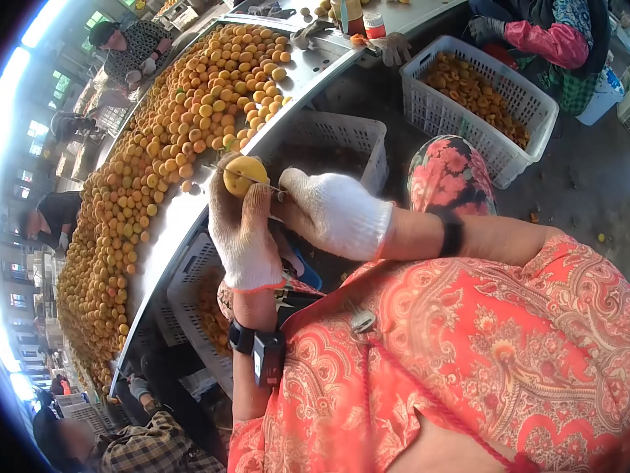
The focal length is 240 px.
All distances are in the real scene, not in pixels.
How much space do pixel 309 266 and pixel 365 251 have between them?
2.214 feet

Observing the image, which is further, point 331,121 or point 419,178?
point 331,121

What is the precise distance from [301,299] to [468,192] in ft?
1.189

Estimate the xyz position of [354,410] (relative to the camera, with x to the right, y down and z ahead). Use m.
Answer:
(0.027, 0.132, 0.147)

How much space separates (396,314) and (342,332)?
0.186 feet

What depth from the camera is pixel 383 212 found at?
22.3 cm

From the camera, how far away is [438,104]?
0.622 m

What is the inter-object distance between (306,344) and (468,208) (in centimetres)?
30.8

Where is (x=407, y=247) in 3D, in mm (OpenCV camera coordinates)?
(86, 10, 214)

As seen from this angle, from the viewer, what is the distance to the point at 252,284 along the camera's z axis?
9.36 inches

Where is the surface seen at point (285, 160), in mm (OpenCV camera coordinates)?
(-128, -319, 989)

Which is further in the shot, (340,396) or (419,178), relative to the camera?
(419,178)

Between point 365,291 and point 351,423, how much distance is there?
139 mm

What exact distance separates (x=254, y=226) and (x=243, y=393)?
216mm

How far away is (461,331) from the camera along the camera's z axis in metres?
0.136

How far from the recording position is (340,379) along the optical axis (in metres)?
0.177

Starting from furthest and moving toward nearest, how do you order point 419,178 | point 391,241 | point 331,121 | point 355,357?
1. point 331,121
2. point 419,178
3. point 391,241
4. point 355,357

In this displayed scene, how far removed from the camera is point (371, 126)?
63.4cm

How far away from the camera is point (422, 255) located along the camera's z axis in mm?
214

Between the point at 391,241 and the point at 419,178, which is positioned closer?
the point at 391,241

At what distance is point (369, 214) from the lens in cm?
21.8

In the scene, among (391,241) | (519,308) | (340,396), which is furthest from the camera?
(391,241)

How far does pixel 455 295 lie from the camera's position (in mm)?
164
